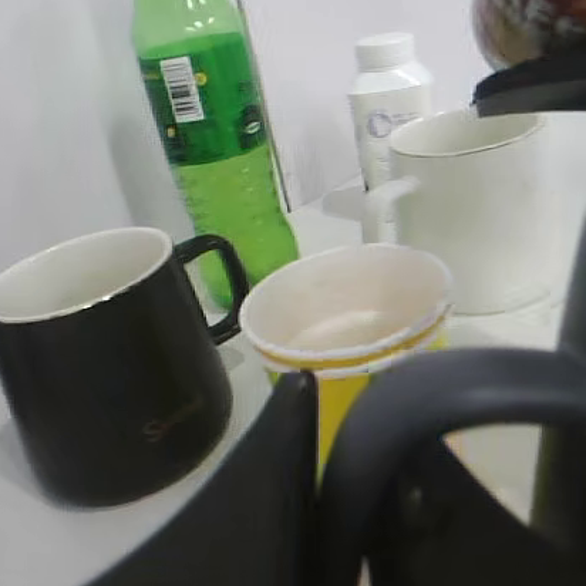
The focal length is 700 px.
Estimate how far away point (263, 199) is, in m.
0.404
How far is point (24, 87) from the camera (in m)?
0.411
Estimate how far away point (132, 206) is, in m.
0.470
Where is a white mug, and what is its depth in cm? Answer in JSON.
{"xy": [472, 202], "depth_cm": 34.1}
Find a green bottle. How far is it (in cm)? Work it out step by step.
Position in the image: (202, 117)
Endpoints: (151, 110), (258, 83)
Size in the image = √((258 - 151)² + (110 - 83)²) = 110 px
Real size ≈ 6.1 cm
Distance from the camera = focal length · real size / size in the image = 700 · 6.1 / 110 = 38.8 cm
